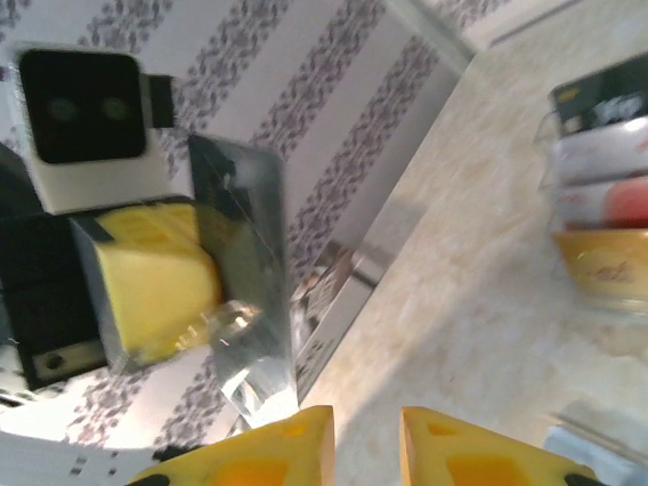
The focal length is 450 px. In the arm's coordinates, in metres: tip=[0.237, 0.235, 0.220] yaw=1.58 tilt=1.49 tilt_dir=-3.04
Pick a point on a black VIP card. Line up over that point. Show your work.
Black VIP card: at (630, 89)
Where the gripper would land: below the picture
Offset right in the picture ≈ 0.117 m
Offset up in the picture ≈ 0.214 m
Picture right, in the arm's axes = (cos(yaw), sin(yaw)) = (cos(1.58), sin(1.58)) = (-0.009, 1.000)
Picture up, in the arm's axes = (-sin(yaw), cos(yaw)) = (-1.000, -0.009)
Move = offset right · picture right + offset up · picture up = 0.117 · (-0.009, 1.000) + 0.214 · (-1.000, -0.009) = (-0.215, 0.115) m
Goal = tip + move = (0.237, 0.235) + (-0.215, 0.115) = (0.022, 0.350) m
Distance to move = √((-0.215)² + 0.115²) = 0.244 m
Lined up before moving (within 0.02 m)? 0.244 ≥ 0.02, so no
